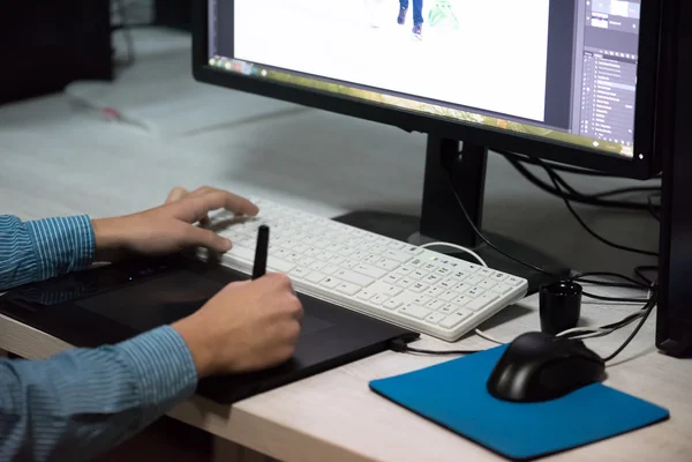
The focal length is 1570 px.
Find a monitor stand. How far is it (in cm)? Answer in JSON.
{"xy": [452, 216], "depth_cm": 187.2}
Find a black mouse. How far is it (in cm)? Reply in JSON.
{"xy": [543, 369], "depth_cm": 148.0}
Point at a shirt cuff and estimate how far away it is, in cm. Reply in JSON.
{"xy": [162, 370], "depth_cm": 147.2}
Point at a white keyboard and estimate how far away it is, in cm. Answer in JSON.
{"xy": [370, 270], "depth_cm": 171.0}
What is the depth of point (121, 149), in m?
2.243
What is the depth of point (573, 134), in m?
1.690
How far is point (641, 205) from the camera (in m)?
2.066
